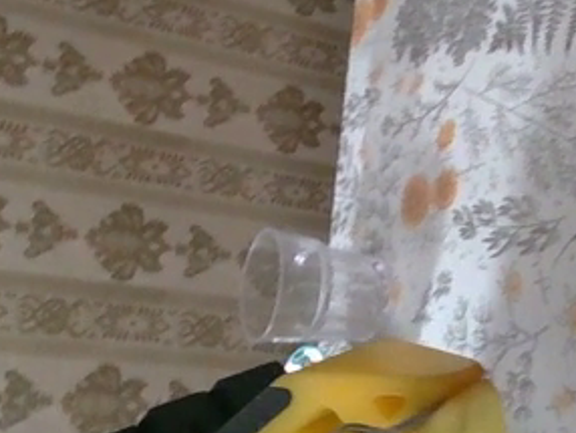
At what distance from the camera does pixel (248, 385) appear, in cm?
22 cm.
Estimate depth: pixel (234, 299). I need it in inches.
29 in.
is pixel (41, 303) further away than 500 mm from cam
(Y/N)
Y.
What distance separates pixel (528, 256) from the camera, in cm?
43 cm.
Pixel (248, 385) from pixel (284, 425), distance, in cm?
7 cm.
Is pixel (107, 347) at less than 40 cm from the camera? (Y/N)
N.
